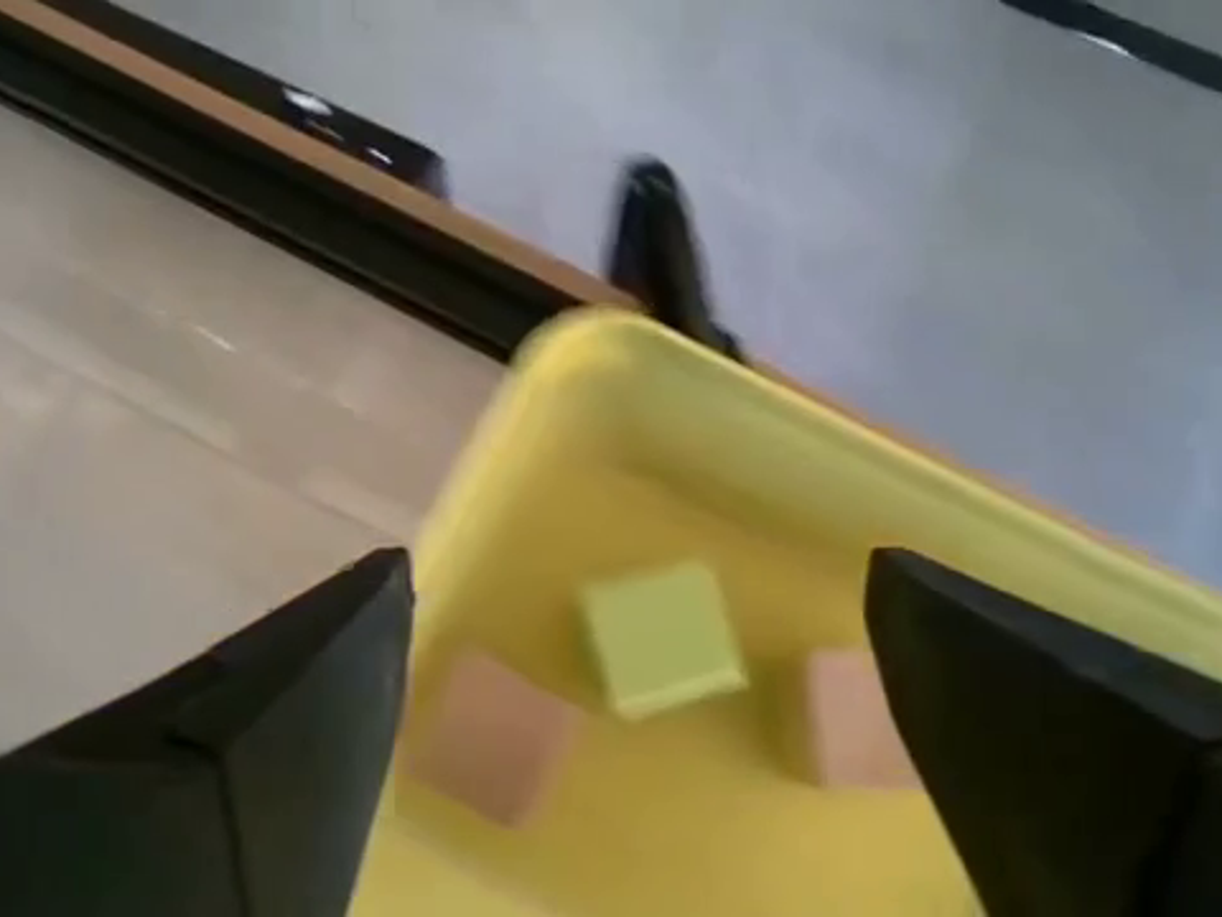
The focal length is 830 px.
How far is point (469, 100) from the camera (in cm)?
127.5
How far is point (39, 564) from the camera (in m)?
0.219
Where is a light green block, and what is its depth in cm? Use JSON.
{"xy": [655, 615], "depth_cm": 18.4}
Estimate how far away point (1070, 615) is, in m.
0.171
